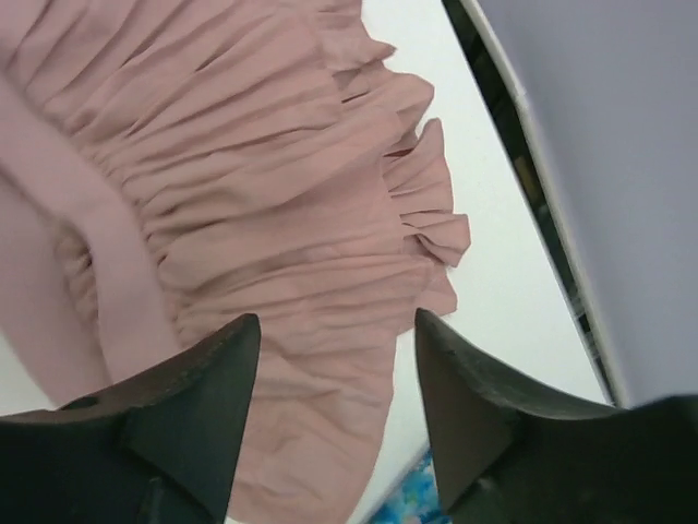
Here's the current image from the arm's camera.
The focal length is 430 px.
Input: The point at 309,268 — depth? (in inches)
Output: 14.2 inches.
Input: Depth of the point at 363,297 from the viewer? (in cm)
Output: Somewhere near 38.2 centimetres.
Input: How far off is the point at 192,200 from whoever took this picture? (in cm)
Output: Its depth is about 32.3 centimetres.
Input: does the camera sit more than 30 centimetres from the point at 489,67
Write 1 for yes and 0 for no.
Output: 1
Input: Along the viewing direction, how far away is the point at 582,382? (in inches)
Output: Around 20.4 inches.
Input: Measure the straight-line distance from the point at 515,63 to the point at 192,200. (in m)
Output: roughly 0.424 metres
